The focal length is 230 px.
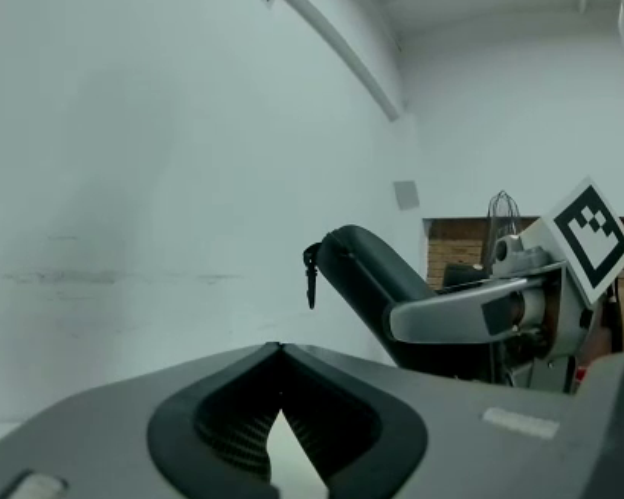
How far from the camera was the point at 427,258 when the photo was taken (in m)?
1.608

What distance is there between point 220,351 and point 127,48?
70.0 centimetres

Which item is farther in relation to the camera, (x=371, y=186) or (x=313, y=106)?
(x=371, y=186)

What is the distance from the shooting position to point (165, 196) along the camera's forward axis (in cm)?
38.0

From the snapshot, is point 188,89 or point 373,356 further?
point 373,356

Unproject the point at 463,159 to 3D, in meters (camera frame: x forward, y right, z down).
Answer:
(1.374, 1.021, -0.580)

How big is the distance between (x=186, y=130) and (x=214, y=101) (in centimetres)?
11.2

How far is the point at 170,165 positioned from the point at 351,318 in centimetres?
94.2

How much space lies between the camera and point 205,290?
46.3cm

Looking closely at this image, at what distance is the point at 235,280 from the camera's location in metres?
0.528

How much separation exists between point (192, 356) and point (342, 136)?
0.944m

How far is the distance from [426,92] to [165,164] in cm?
192.3

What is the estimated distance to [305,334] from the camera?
0.769 metres

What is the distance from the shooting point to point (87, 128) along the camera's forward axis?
24.7cm

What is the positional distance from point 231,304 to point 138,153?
385 mm

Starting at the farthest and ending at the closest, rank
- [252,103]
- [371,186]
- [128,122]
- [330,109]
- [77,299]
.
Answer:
[371,186], [330,109], [252,103], [128,122], [77,299]

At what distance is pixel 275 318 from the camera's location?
64.4 cm

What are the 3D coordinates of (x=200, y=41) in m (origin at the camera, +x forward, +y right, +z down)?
(0.389, -0.248, -0.500)

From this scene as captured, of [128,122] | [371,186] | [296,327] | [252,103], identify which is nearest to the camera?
[128,122]

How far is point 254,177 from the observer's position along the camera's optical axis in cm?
55.5

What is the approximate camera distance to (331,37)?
0.813 m

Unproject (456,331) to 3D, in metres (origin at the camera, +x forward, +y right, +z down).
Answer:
(0.132, 0.091, 0.051)

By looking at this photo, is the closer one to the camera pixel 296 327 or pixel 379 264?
pixel 379 264
